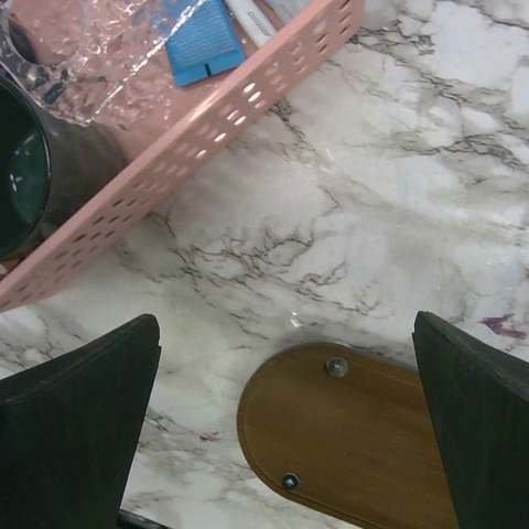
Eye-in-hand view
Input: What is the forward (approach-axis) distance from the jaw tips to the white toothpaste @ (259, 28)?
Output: 18.5 centimeters
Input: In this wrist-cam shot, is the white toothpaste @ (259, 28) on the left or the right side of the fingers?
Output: left
